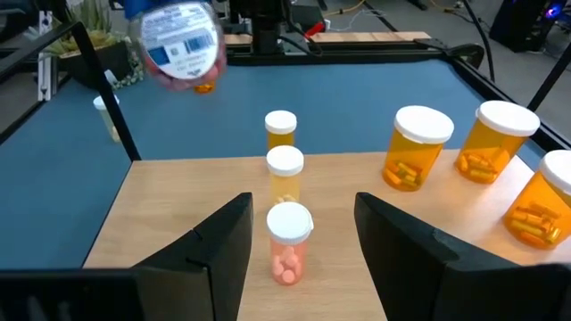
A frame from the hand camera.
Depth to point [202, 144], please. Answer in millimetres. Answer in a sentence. Relative to the camera, point [202, 144] sits at a depth of 387 mm.
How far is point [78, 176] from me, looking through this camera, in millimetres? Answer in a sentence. Point [78, 176] has a depth from the camera of 341 mm.
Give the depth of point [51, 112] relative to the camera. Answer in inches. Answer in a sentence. The distance between the lens and point [51, 112] is 17.5 in.
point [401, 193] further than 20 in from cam no
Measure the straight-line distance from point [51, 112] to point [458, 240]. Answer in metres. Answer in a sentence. Measured in 3D, the distance from point [51, 112] to point [458, 240] is 0.557 m.
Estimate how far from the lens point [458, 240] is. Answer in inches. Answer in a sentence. In this image, the depth of point [458, 240] is roughly 2.8 in.
